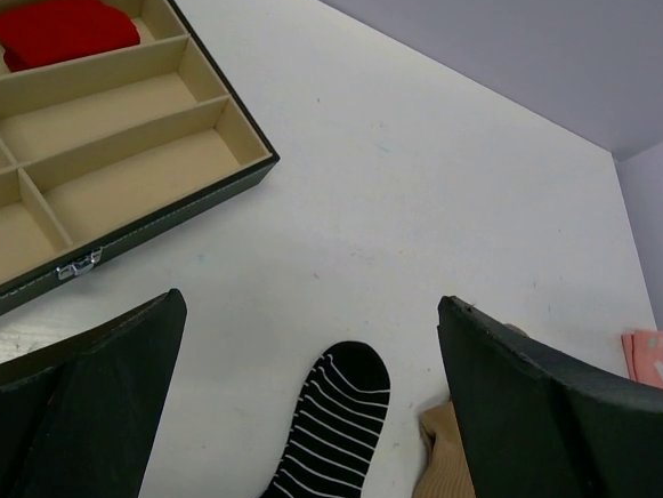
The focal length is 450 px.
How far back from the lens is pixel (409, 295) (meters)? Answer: 0.451 m
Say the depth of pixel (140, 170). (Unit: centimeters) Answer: 34.5 cm
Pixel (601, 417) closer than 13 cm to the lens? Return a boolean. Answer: True
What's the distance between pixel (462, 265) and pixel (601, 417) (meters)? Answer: 0.459 m
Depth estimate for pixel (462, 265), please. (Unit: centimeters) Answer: 50.6 cm
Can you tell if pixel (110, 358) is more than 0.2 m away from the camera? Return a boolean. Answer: False
